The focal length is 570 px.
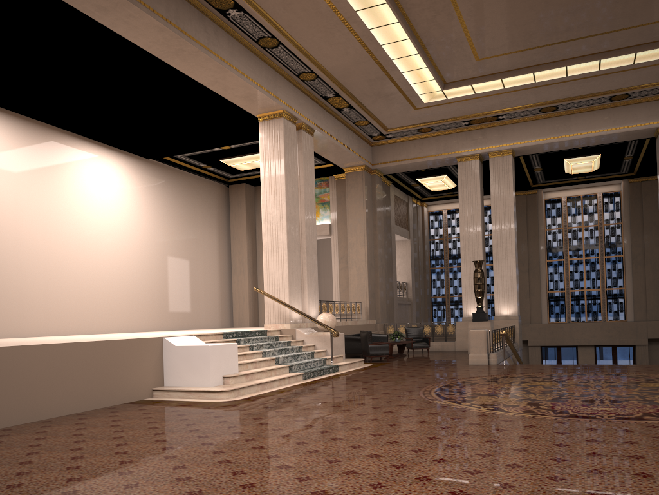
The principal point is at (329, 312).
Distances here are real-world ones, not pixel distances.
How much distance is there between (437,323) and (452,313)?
33.9 inches

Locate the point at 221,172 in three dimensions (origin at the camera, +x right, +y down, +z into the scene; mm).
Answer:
(-3829, -4975, 20138)

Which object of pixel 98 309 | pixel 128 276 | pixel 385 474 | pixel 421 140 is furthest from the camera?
pixel 421 140

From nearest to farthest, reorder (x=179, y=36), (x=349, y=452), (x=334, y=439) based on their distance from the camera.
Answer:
1. (x=349, y=452)
2. (x=334, y=439)
3. (x=179, y=36)

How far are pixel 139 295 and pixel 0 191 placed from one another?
196 inches

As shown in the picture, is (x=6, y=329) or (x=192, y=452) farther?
(x=6, y=329)

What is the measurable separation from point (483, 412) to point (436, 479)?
297 cm

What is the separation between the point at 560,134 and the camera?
56.6 ft

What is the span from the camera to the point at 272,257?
14.1 meters

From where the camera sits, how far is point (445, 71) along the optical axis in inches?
575

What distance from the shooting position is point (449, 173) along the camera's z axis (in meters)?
21.3

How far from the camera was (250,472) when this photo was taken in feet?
14.5

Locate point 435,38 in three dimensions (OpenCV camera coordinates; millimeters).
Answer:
(2396, -6200, 12834)

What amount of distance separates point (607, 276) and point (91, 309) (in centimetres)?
1980

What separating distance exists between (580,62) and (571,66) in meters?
0.23

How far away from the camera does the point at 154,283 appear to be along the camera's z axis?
17808mm

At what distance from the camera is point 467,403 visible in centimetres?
750

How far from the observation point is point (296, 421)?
6.58m

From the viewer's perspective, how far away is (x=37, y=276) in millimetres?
13967

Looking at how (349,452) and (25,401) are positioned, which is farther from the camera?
(25,401)

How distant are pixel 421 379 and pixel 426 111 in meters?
9.82

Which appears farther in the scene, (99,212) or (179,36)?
(99,212)

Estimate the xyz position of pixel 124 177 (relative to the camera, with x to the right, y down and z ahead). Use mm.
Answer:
(-6065, -3992, 16777)
